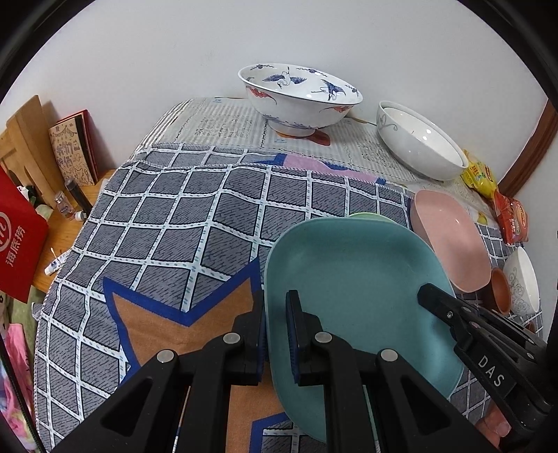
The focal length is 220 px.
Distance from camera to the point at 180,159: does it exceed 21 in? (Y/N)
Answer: N
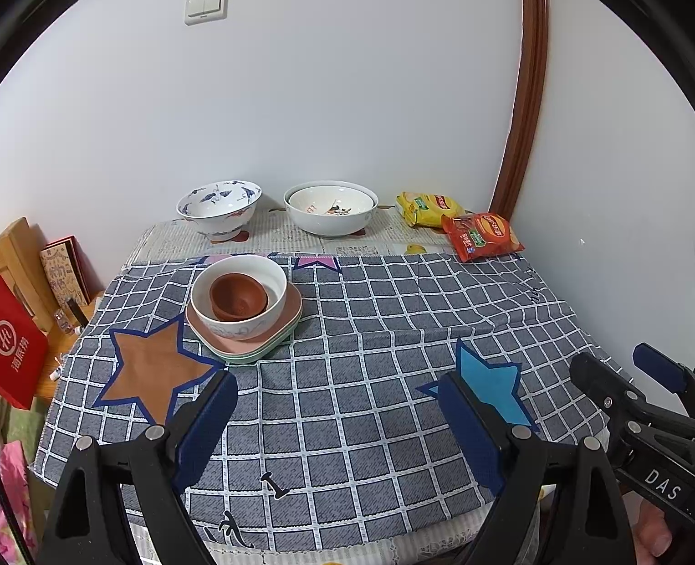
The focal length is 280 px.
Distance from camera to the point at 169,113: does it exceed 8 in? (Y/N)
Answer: Y
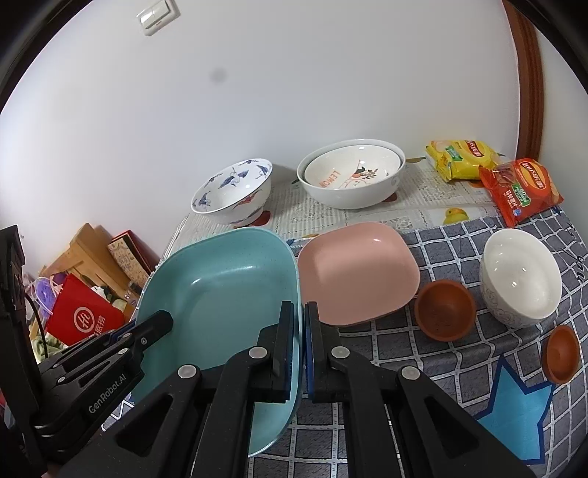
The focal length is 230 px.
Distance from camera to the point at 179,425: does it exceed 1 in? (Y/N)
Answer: Y
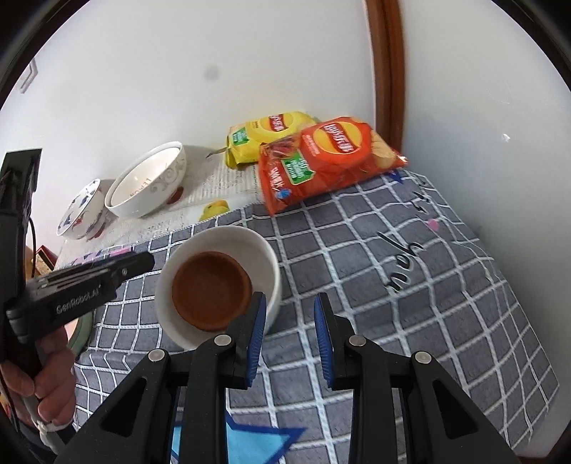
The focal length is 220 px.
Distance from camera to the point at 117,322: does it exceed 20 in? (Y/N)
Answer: N
